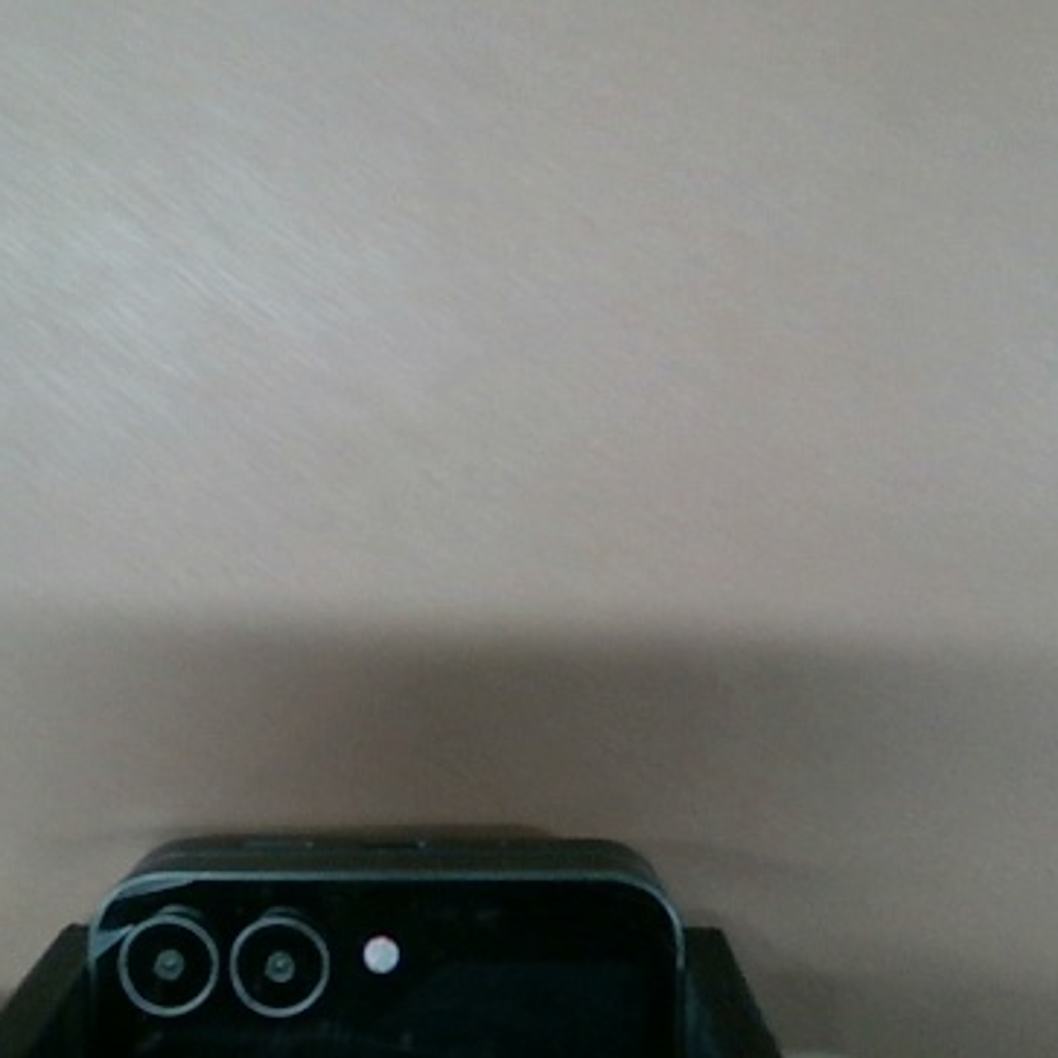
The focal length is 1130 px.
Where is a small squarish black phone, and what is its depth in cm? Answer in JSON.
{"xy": [374, 1033], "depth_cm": 13.2}
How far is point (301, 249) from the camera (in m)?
0.150
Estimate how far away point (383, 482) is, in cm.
15.2
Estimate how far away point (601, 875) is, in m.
0.134
